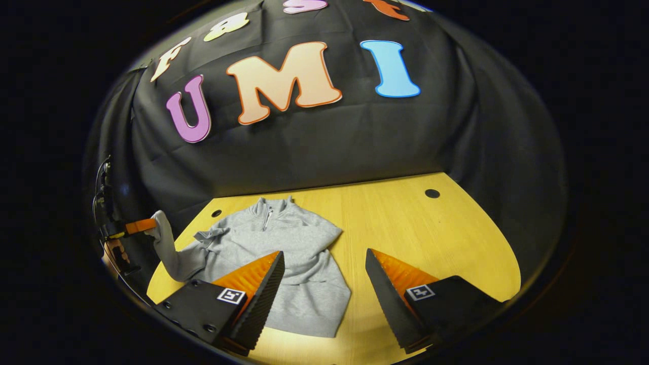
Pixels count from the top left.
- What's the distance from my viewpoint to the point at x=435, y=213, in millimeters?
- Roughly 384 millimeters from the viewpoint.
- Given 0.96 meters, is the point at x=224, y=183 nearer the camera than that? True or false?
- true
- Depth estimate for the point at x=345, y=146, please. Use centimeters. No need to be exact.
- It's about 53 centimeters away.
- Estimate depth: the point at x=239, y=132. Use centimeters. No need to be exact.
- It's about 51 centimeters away.
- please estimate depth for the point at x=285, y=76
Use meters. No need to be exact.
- The point at x=285, y=76 sits about 0.40 meters away.
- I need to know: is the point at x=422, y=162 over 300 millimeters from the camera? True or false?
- true
